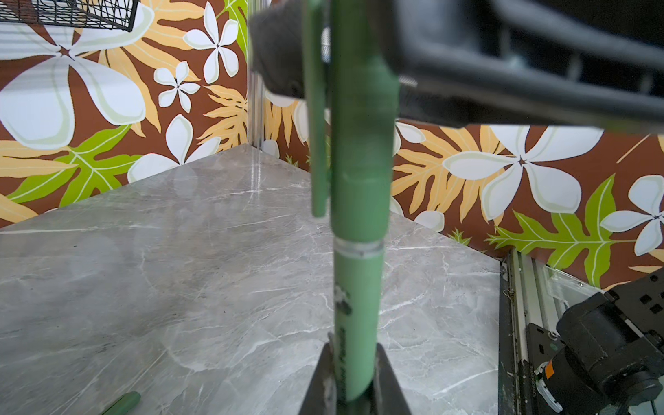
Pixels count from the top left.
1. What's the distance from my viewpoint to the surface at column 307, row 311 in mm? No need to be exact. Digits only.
397
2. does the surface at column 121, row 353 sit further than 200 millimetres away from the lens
Yes
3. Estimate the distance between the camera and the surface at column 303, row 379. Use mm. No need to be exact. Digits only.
325
